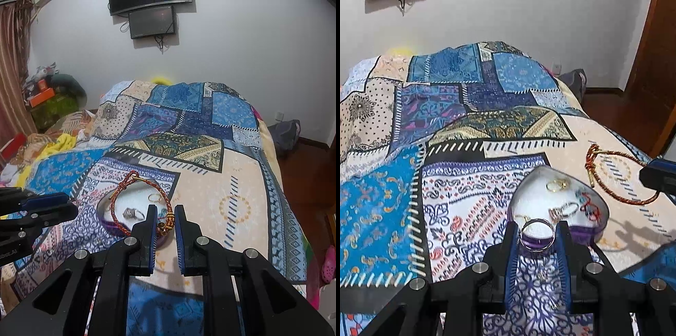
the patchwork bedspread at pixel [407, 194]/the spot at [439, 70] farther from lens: the spot at [439, 70]
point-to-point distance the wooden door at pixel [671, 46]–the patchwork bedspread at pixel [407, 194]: 206.6 centimetres
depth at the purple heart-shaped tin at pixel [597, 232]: 17.9 centimetres
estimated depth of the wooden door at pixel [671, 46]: 117.0 centimetres
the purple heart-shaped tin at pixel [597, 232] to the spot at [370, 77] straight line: 69.9 centimetres
